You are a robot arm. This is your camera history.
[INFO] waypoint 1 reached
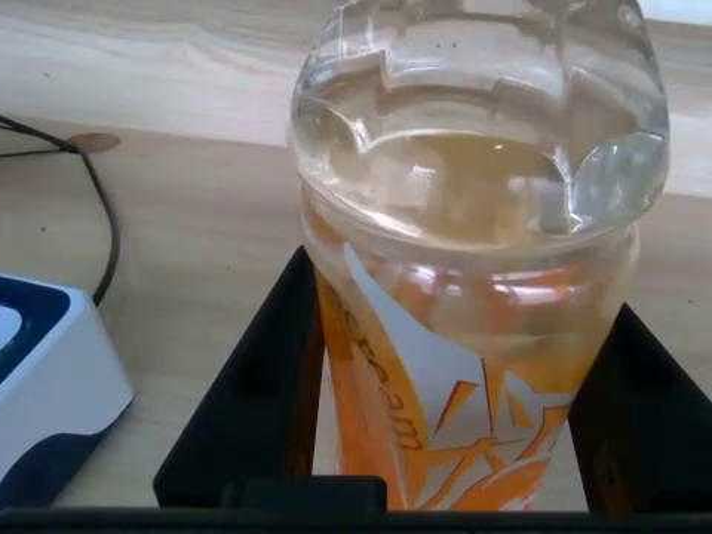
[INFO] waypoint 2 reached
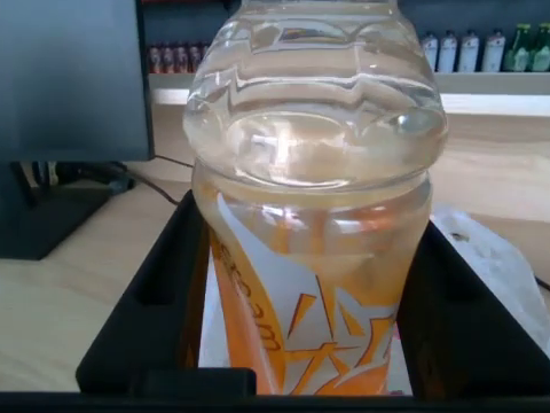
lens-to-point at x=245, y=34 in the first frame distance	43.4 cm
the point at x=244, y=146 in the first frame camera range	48.3 cm
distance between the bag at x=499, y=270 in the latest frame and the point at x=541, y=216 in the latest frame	23.3 cm
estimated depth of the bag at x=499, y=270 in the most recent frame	31.5 cm
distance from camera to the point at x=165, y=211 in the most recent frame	55.4 cm
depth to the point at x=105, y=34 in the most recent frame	41.7 cm
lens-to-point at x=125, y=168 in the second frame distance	64.7 cm
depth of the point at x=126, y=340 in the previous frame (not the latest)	28.0 cm
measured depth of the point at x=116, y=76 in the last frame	42.7 cm
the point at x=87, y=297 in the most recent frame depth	39.8 cm
